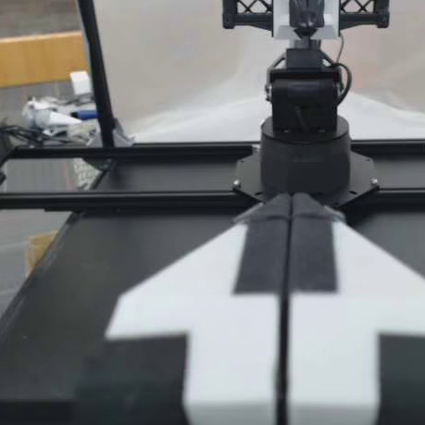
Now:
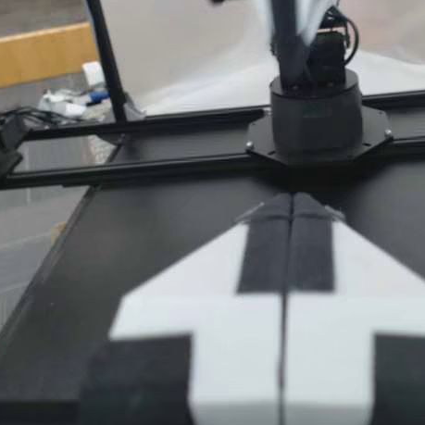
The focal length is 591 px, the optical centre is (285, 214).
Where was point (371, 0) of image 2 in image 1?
[365, 45]
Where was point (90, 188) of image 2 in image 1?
[72, 214]
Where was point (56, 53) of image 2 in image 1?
[45, 59]
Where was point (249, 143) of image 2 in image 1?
[236, 182]
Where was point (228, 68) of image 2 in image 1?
[219, 100]
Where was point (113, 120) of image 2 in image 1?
[100, 145]
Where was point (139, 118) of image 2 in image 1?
[127, 144]
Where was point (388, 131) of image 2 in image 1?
[374, 181]
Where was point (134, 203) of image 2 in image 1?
[117, 234]
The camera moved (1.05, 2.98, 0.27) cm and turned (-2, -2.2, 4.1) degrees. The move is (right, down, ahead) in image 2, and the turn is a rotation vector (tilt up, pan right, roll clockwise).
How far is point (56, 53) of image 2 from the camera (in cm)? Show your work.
Same point in image 1: (45, 59)
Lens distortion: small
Without the rotation = (45, 59) rotated by (2, 2.2, -4.1) degrees = (58, 56)
Disparity in y = 56 − 53 = 3 px, too small to triangulate
Depth ≈ 489.9 cm
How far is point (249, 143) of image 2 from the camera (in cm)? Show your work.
Same point in image 1: (236, 182)
Lens distortion: small
Without the rotation = (236, 182) rotated by (2, 2.2, -4.1) degrees = (256, 164)
Disparity in y = 164 − 143 = 21 px
Pixels from centre = 164 − 214 = -50 px
Depth = (focal length × move down − pixels from centre × move ahead) ÷ disparity = (591 × 2.98 − (-50) × 0.27) ÷ 21 = (1761.18 − (-13.5)) ÷ 21 = 1774.68 ÷ 21 = 84.5 cm
